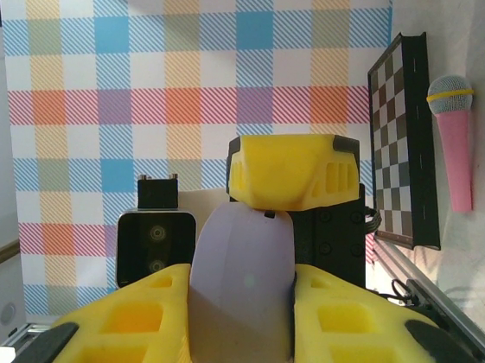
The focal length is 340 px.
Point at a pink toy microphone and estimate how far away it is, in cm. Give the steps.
Pixel: (450, 92)
Edge pixels: (449, 186), (450, 75)
Size in pixels = √((450 − 449)² + (186 − 75)²) = 111 px
Actual size ≈ 14.6 cm
Distance = focal length × actual size ÷ size in pixels = 340 × 14.6 ÷ 111 = 44.7 cm
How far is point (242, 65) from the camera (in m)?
0.811
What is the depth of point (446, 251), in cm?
49.8
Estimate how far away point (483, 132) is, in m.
0.415
